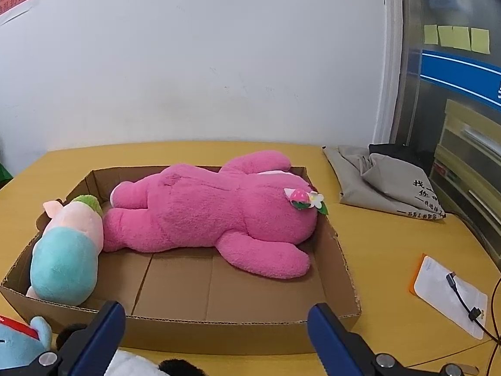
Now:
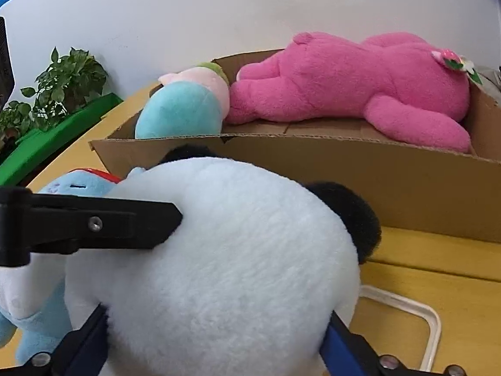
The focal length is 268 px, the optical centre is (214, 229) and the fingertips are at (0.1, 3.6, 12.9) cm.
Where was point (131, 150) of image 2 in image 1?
[32, 304]
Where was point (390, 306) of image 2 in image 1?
out of view
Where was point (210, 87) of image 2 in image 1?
[88, 232]
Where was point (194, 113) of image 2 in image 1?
[77, 272]
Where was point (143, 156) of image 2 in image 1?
[42, 310]
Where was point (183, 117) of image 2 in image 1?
[69, 277]
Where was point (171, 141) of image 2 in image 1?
[64, 310]
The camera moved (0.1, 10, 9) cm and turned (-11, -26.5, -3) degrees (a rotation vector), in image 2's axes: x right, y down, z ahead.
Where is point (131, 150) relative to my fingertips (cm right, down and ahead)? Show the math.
In image 1: (32, 304)
Lens distortion: too large to triangulate
Estimated depth ≈ 24.6 cm
Right of the camera ≈ -8.1 cm
Down from the camera ≈ -7.7 cm
Offset = (right, down, depth) − fingertips = (-8.1, -7.7, 24.6) − (0.1, 3.6, 12.9) = (-8.2, -11.3, 11.7) cm
Would closing now pinch that exact spot? no
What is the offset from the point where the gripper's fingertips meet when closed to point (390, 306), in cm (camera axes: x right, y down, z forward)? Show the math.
In image 1: out of view, so can't triangulate
Estimated depth ≈ 14.8 cm
Right of the camera ≈ 12.0 cm
Down from the camera ≈ 5.2 cm
Offset = (right, down, depth) − fingertips = (12.0, 5.2, 14.8) − (0.1, 3.6, 12.9) = (11.9, 1.6, 1.9) cm
Would closing now pinch that exact spot? no
